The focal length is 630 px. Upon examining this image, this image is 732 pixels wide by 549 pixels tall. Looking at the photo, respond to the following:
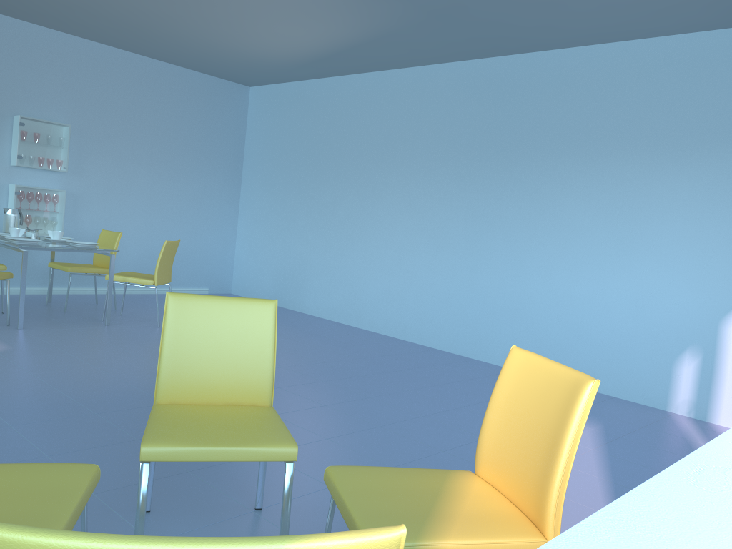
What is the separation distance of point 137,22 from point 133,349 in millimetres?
2945

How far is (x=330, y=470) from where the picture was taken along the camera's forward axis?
1.50m

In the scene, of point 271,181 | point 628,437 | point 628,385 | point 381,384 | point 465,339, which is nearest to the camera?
point 628,437

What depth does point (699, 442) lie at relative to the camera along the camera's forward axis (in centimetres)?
344

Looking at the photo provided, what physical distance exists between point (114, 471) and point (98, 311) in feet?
11.7

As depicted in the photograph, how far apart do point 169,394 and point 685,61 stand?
13.3ft

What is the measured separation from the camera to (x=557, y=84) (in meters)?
4.88

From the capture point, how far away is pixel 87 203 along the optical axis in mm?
6365

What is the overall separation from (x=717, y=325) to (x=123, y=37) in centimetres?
551

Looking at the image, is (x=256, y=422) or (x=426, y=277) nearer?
(x=256, y=422)

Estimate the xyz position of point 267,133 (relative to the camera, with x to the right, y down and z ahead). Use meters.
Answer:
(-1.13, -1.63, 7.31)

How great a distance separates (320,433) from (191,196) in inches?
194

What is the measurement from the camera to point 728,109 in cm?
405

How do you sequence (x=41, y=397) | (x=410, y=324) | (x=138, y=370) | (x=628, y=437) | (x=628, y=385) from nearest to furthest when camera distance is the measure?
(x=41, y=397) → (x=628, y=437) → (x=138, y=370) → (x=628, y=385) → (x=410, y=324)

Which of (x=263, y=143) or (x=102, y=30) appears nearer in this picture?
(x=102, y=30)

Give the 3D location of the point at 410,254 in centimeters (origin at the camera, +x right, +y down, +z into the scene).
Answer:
(40, -18, 568)

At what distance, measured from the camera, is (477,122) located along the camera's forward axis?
17.5 ft

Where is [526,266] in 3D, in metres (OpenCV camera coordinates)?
(1.22, -0.06, 4.83)

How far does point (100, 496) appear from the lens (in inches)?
81.2

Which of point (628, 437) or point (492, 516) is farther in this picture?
point (628, 437)

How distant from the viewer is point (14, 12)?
550cm

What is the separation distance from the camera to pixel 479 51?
521 centimetres

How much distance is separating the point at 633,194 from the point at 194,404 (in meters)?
3.52
